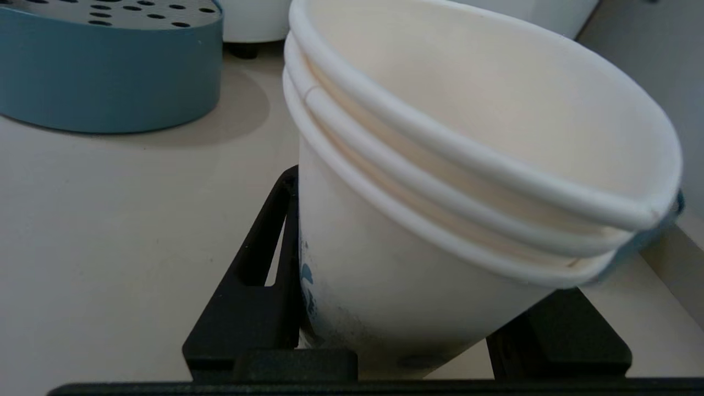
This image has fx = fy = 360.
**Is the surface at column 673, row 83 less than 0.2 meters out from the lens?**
No

